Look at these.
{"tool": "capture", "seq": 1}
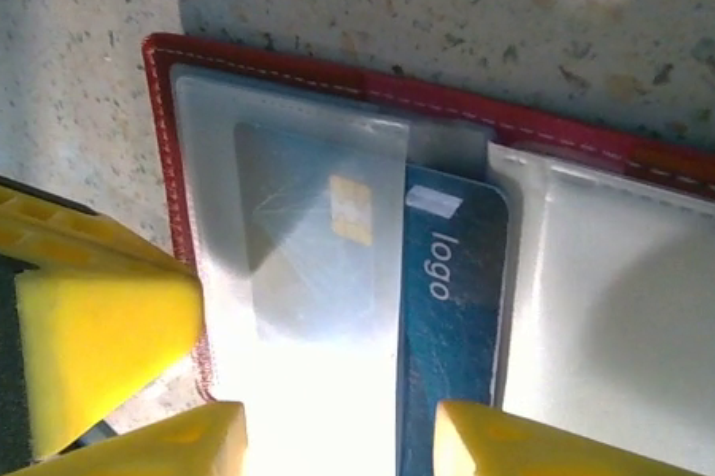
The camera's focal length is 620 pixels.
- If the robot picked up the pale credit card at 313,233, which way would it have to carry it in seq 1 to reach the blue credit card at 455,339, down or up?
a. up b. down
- b
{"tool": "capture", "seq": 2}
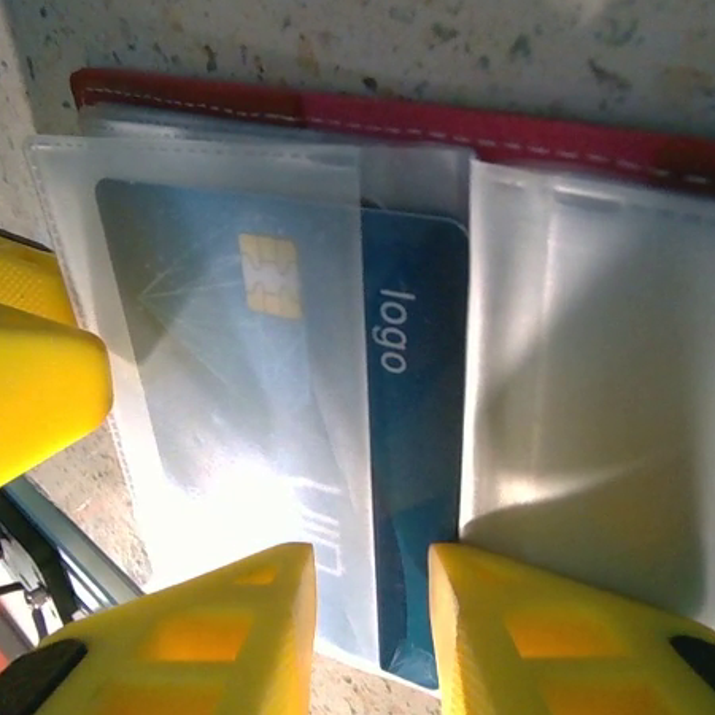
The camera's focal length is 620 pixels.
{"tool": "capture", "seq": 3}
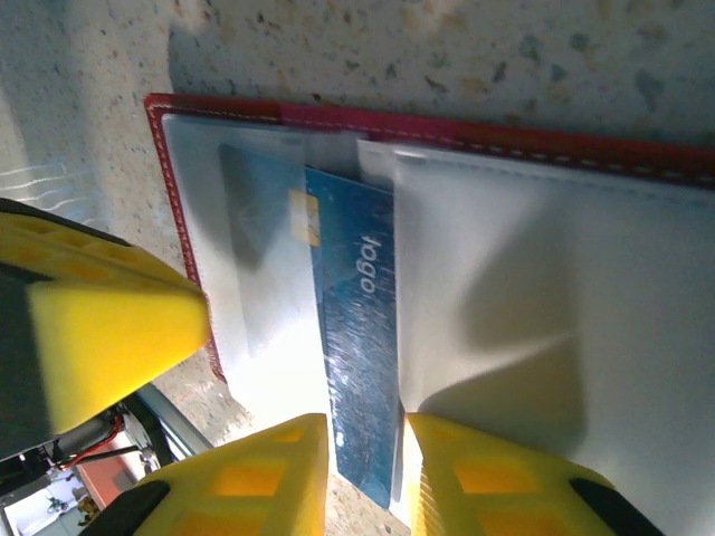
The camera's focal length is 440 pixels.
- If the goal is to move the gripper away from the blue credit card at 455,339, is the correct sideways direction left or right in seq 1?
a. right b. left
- b
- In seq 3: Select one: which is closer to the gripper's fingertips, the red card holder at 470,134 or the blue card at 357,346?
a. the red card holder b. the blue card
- b
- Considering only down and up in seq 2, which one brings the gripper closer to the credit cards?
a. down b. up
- b
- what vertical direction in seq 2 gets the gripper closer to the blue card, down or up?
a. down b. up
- b
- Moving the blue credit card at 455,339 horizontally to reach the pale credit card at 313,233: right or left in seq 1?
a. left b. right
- a
